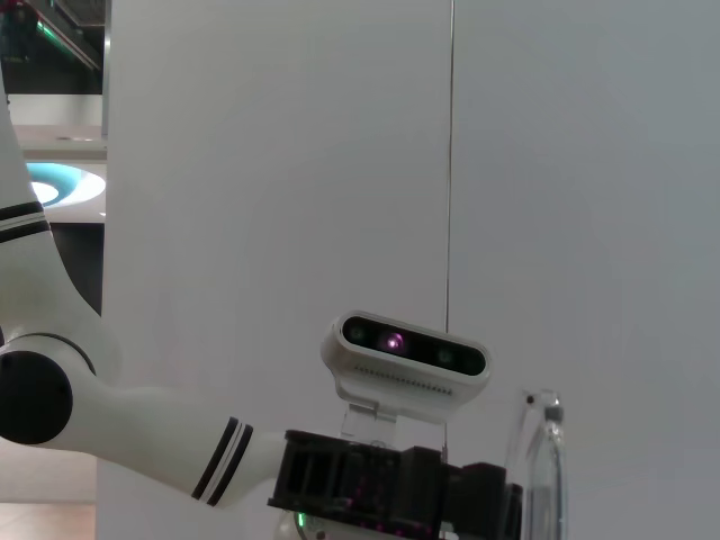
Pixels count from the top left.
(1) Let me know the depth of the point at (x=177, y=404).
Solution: Around 48.5 cm.
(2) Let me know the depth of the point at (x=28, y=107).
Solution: Around 340.5 cm.
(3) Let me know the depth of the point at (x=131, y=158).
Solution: Around 85.1 cm.
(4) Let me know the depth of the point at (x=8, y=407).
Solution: Around 43.9 cm.
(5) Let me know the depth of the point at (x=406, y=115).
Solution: Around 84.2 cm.
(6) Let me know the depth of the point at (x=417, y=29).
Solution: Around 84.0 cm.
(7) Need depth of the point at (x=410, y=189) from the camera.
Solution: 84.1 cm, roughly.
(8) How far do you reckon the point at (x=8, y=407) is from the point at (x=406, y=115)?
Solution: Around 56.4 cm.
